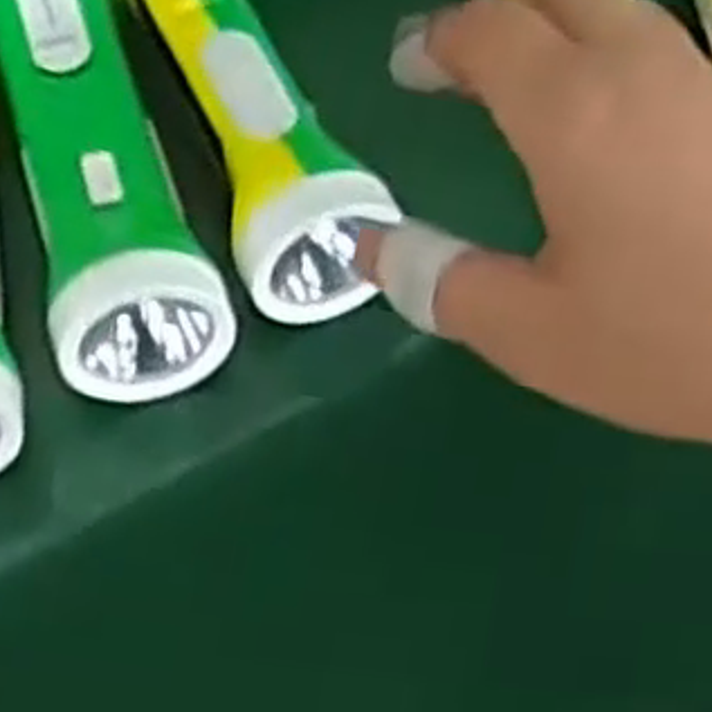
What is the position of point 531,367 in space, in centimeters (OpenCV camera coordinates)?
(3.8, 0.2, 31.2)

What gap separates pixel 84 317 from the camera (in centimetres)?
43.7

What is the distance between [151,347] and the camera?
1.474ft

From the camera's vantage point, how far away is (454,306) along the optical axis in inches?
12.81

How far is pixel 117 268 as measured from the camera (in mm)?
444

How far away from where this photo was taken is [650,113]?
302 mm

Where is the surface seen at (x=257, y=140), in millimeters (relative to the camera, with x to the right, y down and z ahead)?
(-30, -67, 459)

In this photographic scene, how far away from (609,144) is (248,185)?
0.598 ft

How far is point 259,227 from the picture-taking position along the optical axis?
451 millimetres

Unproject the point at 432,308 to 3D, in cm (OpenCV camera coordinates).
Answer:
(1.7, -1.1, 33.1)

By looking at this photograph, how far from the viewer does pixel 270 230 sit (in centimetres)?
45.1

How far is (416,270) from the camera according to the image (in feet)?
1.096

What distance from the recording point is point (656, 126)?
29.9 centimetres
